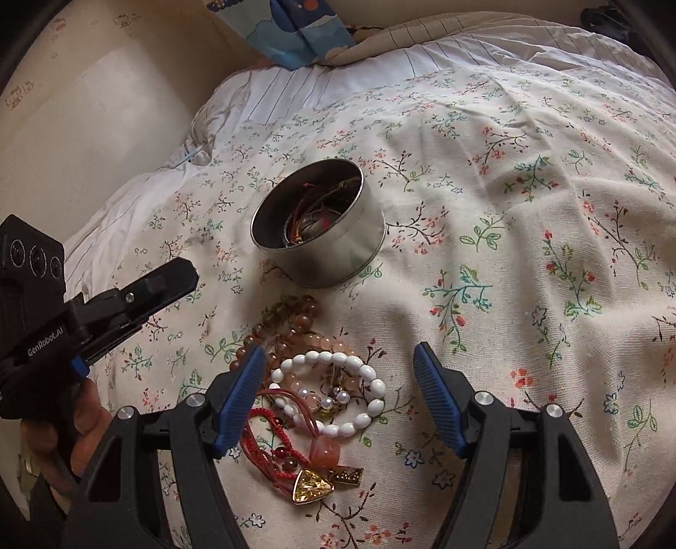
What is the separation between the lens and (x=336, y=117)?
0.35 metres

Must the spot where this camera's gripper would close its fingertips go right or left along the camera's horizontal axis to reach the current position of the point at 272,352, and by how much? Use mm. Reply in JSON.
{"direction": "left", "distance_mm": 49}

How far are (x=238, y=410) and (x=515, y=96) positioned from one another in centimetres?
35.2

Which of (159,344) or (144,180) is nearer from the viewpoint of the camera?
(159,344)

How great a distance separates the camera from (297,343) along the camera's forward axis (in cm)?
17.3

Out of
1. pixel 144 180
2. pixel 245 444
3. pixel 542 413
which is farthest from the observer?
pixel 144 180

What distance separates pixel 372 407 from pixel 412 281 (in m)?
0.08

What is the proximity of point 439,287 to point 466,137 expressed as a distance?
6.08 inches

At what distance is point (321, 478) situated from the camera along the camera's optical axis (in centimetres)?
10.4

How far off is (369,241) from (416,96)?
0.30m

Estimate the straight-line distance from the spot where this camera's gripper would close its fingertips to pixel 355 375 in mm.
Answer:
21

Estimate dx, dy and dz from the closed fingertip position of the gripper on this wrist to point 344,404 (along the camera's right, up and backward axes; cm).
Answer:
(0.2, -3.1, -0.5)

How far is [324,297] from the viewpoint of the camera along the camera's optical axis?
0.628 feet

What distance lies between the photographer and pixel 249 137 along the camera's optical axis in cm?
52.7

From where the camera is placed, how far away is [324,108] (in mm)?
477

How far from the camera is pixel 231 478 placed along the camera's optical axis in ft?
0.37

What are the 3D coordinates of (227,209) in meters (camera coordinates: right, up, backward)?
(-0.161, 0.107, -0.339)

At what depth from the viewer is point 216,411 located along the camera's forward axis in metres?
0.07

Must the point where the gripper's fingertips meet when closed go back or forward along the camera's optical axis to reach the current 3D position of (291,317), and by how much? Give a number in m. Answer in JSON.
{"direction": "forward", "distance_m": 0.061}

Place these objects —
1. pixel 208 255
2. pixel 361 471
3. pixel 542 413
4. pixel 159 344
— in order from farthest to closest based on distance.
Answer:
1. pixel 208 255
2. pixel 159 344
3. pixel 361 471
4. pixel 542 413

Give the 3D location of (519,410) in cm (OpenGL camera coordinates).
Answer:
(6.5, -4.6, -6.8)

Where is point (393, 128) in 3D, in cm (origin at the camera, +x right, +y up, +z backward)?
(6.2, 18.0, -25.9)

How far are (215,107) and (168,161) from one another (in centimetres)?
22.2

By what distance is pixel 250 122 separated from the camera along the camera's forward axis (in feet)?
1.77

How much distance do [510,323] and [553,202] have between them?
3.13 inches

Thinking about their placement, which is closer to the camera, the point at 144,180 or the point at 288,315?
the point at 288,315

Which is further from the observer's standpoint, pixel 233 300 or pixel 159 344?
pixel 159 344
